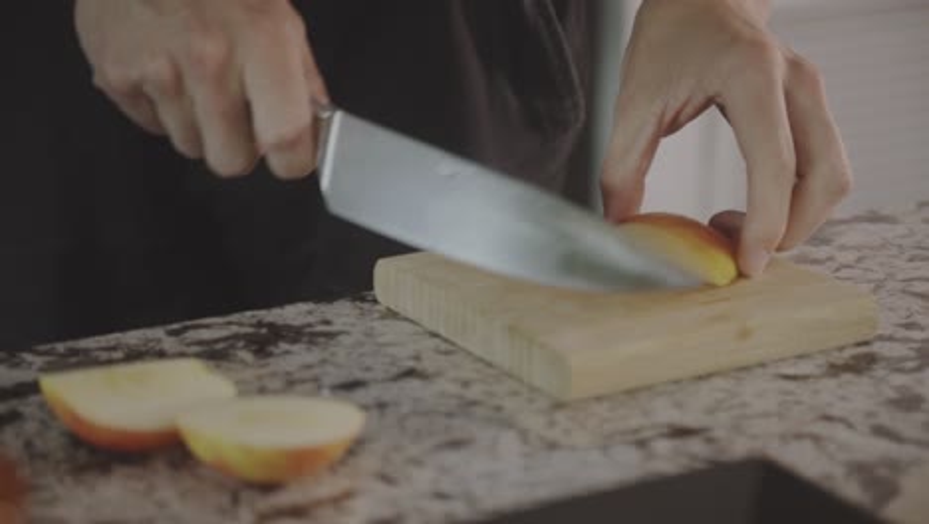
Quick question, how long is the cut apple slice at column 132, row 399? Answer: approx. 7.3 centimeters
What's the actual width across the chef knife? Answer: approx. 4.1 centimeters
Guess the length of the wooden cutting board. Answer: approx. 21.5 centimeters
